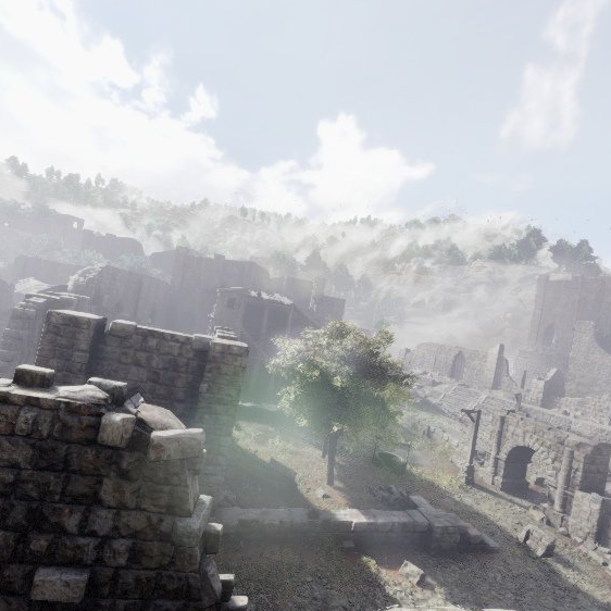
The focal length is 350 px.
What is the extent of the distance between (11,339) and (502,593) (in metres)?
23.0

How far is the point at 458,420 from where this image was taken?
3767cm

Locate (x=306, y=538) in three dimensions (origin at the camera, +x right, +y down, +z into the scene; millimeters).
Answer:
(7, 8545, 12552)

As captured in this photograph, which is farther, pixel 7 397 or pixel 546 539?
pixel 546 539

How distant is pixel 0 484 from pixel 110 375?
21.3 ft

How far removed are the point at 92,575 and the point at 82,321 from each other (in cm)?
736

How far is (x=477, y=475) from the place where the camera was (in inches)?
949

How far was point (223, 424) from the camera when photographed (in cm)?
1139

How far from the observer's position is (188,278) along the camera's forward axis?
4585 centimetres

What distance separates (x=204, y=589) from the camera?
5131mm

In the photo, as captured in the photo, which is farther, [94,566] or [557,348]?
[557,348]

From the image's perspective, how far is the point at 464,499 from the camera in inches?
796

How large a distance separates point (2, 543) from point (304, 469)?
16170mm

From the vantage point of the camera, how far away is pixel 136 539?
4892 millimetres

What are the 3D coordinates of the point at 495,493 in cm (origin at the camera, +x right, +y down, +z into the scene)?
(1207, 1201, 2209)

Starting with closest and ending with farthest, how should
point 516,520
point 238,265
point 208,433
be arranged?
point 208,433 < point 516,520 < point 238,265

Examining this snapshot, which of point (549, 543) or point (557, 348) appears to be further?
point (557, 348)

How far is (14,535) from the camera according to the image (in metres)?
4.56

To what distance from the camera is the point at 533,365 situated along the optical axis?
55.0m

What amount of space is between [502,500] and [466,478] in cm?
217

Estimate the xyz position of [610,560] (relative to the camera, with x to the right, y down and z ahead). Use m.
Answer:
(14.00, 11.76, 15.93)

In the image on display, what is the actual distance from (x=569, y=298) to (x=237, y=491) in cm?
6160

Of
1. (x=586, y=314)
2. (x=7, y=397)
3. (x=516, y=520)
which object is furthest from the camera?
(x=586, y=314)
